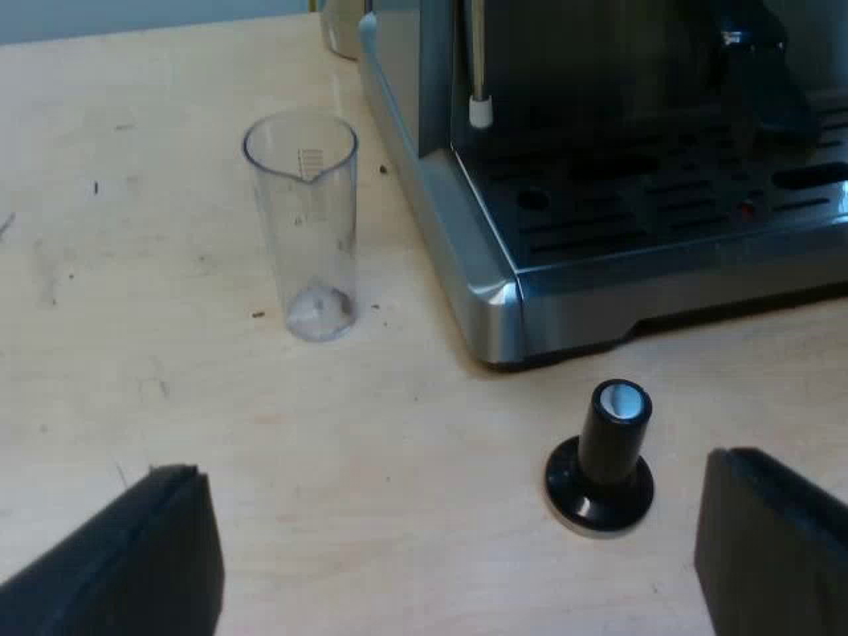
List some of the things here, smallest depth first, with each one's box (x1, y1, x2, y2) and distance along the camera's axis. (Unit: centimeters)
- black coffee tamper: [545, 379, 655, 535]; 35.0 cm
- clear plastic measuring cup: [242, 111, 358, 342]; 39.6 cm
- silver espresso machine: [360, 0, 848, 364]; 45.1 cm

